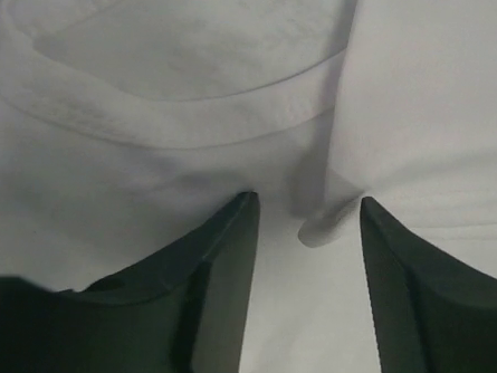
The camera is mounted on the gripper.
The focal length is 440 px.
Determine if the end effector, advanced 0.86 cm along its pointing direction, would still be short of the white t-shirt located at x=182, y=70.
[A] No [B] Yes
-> B
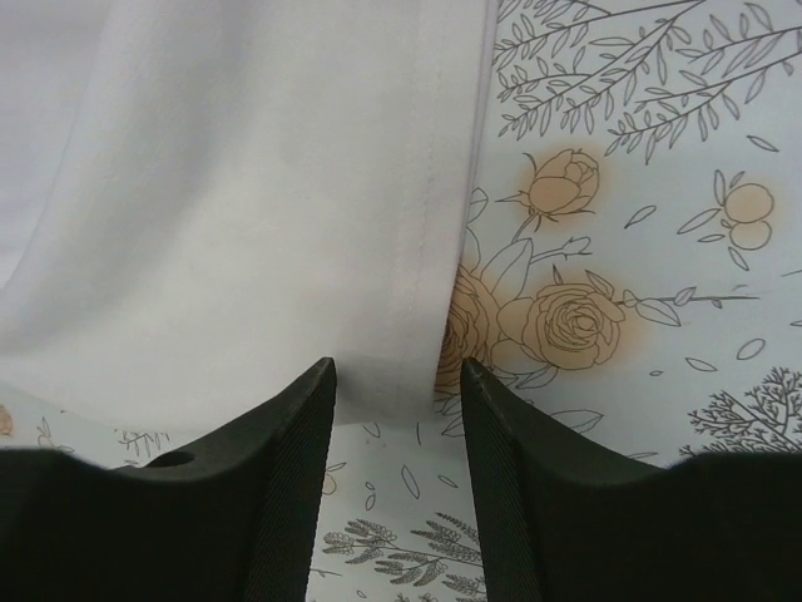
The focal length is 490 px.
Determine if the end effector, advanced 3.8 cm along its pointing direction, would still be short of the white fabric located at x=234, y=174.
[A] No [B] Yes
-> B
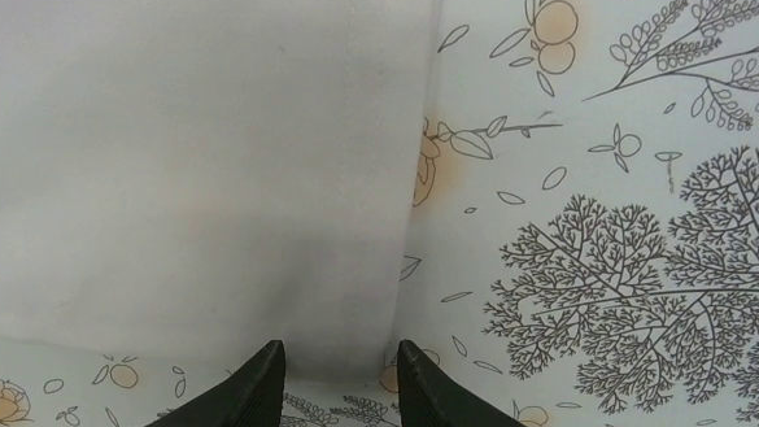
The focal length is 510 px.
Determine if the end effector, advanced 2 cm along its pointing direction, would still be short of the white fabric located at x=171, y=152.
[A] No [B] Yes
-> B
